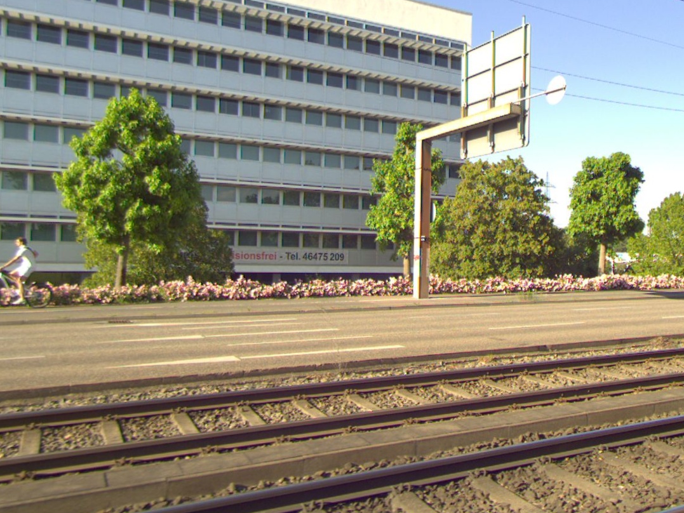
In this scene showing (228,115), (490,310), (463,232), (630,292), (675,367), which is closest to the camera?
(675,367)

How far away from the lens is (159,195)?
21.5 metres

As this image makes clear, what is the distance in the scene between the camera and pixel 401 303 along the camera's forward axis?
805 inches

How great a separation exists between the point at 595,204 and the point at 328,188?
1166 inches

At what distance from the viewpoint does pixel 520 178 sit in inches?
1745

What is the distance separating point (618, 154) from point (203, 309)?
21.5 m

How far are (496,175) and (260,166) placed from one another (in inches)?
792

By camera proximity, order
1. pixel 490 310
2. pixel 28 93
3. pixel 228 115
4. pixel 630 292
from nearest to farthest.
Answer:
pixel 490 310 < pixel 630 292 < pixel 28 93 < pixel 228 115

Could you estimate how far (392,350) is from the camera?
34.9 feet

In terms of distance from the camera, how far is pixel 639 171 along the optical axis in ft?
99.2

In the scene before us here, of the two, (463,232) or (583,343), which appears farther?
(463,232)

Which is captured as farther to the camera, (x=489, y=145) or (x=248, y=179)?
(x=248, y=179)

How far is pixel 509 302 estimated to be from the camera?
807 inches

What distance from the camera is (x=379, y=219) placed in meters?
25.5

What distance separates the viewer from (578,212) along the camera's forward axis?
29.5 metres

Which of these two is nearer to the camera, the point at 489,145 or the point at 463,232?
the point at 489,145

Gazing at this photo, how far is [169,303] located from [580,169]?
21293 mm

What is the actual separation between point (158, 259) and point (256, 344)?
27.3 m

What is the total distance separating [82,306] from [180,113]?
35269 millimetres

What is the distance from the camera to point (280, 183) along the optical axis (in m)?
53.7

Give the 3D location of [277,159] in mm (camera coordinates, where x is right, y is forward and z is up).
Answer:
(-5321, 53508, 7907)

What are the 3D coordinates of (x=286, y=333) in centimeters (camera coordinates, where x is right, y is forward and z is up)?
(-108, 1300, -149)

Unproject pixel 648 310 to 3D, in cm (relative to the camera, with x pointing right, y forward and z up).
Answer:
(863, 1676, -148)
